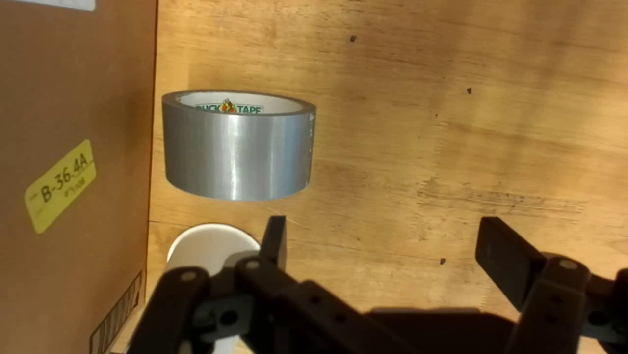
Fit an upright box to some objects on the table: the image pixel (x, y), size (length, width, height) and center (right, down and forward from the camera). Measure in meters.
- silver duct tape roll: [225, 145]; [0.084, 0.047, 0.094]; [-0.043, -0.027, 0.229] m

